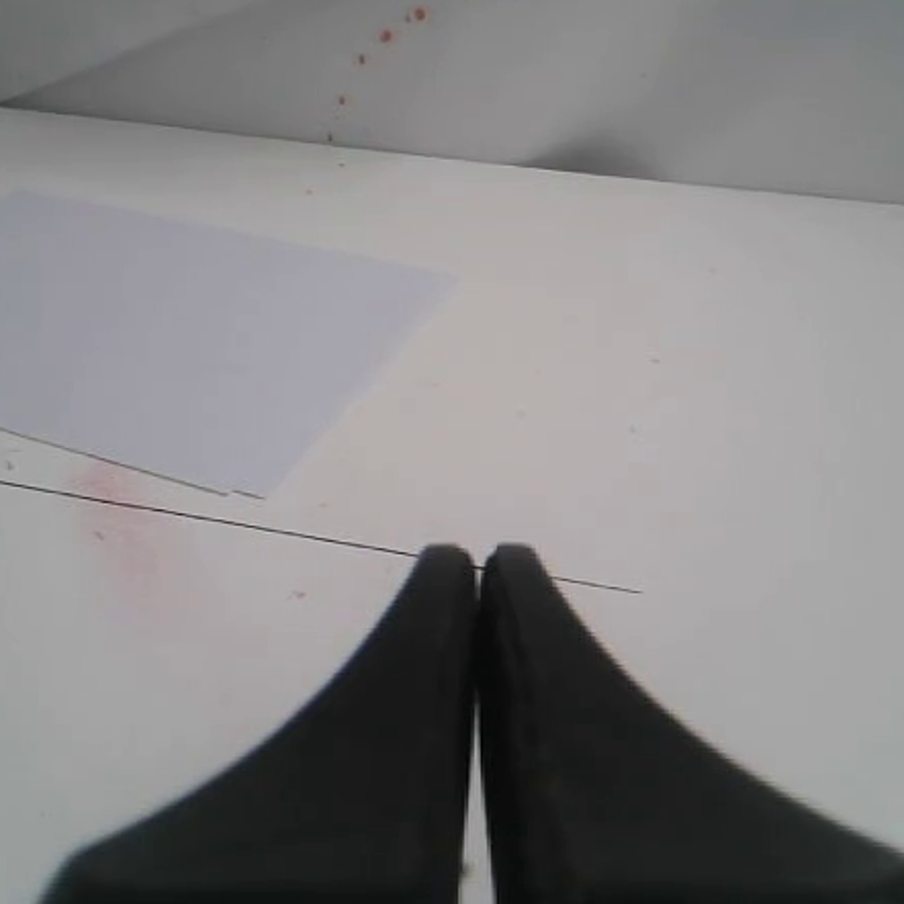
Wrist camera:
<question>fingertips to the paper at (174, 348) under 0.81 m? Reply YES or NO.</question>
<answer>YES</answer>
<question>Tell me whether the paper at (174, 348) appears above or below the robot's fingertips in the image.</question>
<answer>above</answer>
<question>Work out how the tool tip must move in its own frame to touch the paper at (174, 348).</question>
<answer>left 0.139 m, down 0.081 m, forward 0.374 m</answer>
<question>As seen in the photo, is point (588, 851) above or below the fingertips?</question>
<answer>below</answer>
